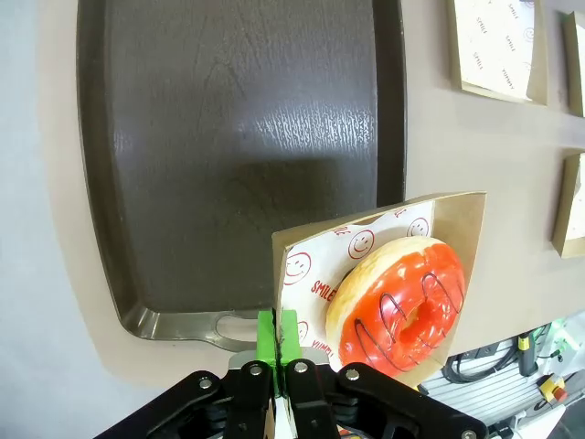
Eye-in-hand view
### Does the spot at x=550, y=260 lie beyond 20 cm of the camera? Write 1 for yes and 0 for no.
1

